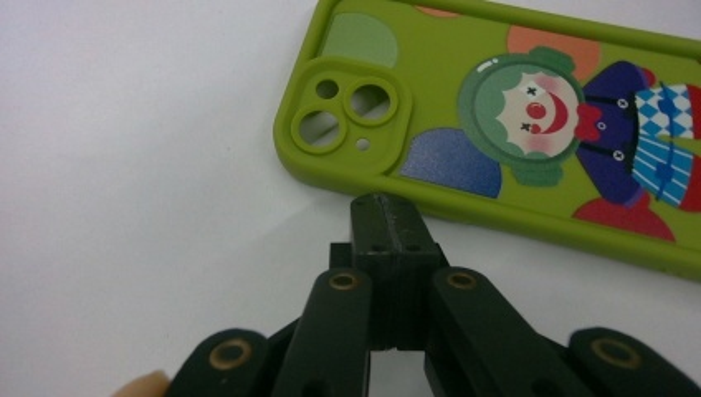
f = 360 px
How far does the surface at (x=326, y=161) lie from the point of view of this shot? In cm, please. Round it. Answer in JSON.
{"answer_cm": 11}
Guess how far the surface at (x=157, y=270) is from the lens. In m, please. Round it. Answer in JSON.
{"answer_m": 0.11}
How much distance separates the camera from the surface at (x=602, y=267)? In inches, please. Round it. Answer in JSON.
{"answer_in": 4}
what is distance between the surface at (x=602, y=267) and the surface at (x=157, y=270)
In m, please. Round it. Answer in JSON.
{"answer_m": 0.14}
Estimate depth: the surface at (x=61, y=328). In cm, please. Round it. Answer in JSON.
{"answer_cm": 11}
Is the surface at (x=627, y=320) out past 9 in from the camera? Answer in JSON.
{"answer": false}
